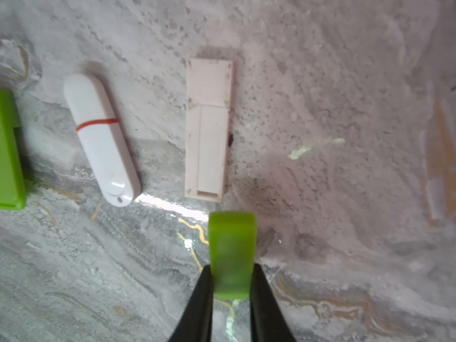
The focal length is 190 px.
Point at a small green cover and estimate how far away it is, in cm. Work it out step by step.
Location: (232, 225)
Edge pixels: (210, 255), (254, 255)
Size in pixels = 254 - 210 = 44 px
Actual size: about 1.8 cm
Depth = focal length * actual size / size in pixels = 190 * 1.8 / 44 = 7.8 cm
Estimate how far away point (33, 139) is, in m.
0.101
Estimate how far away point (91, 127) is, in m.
0.086
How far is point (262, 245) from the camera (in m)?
0.103
